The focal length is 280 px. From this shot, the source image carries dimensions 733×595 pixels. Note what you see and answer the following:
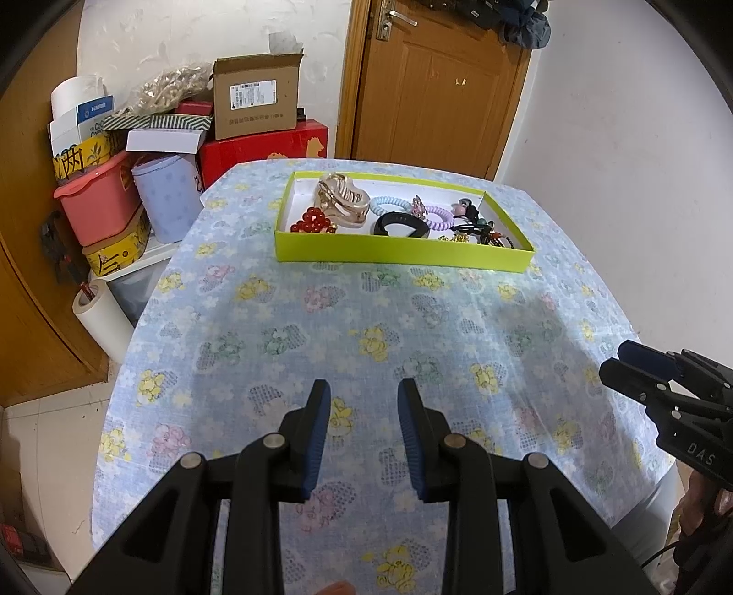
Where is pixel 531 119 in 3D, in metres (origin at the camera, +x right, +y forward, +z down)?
(0.878, 1.004, -1.012)

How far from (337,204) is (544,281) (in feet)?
0.861

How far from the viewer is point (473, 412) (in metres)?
0.178

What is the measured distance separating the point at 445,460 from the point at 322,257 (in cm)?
21.7

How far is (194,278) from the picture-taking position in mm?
231

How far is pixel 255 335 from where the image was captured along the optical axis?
0.200 meters

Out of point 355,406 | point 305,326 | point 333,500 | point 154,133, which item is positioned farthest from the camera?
point 154,133

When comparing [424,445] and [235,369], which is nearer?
[424,445]

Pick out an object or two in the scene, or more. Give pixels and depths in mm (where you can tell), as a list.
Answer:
- red bead bracelet [314, 222]
- pink tub [101, 202]
- black band [402, 225]
- lime-green shallow box [402, 257]: 266 mm
- paper roll [99, 315]
- blue floral cloth [366, 320]: 222 mm

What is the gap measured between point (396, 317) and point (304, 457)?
16.5cm

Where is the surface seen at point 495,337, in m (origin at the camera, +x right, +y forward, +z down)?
(0.116, 0.225, 0.020)

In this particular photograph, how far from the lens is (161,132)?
1.460 ft

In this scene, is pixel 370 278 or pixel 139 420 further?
pixel 370 278

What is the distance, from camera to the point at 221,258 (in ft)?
0.827

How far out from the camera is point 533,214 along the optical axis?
1.413ft

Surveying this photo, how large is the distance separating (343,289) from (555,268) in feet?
0.975

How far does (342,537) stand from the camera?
0.118 metres

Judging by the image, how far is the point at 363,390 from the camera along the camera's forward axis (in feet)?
0.598
